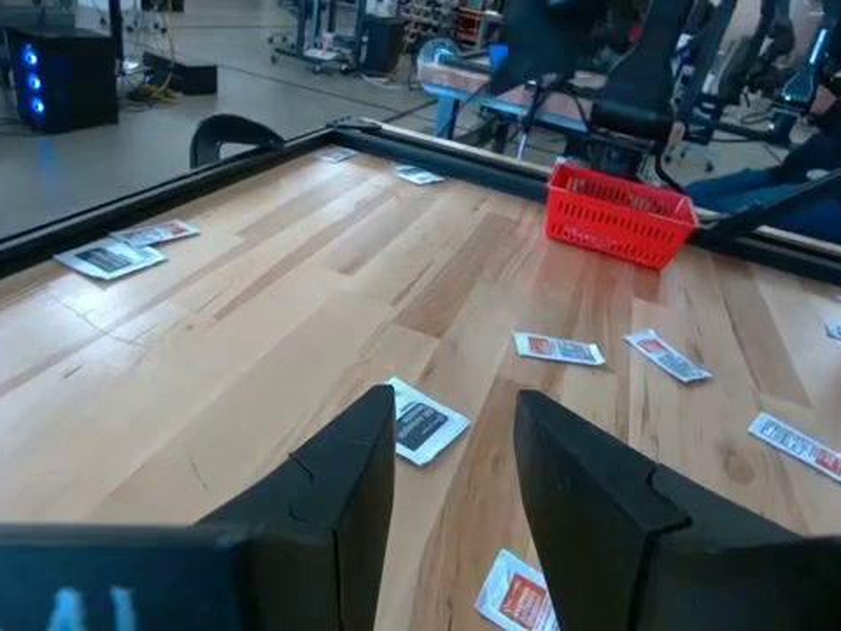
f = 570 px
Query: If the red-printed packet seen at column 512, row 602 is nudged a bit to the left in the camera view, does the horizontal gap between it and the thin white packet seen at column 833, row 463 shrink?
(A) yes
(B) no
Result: B
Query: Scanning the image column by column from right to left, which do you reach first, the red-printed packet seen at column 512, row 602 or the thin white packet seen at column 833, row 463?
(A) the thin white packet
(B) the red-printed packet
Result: A
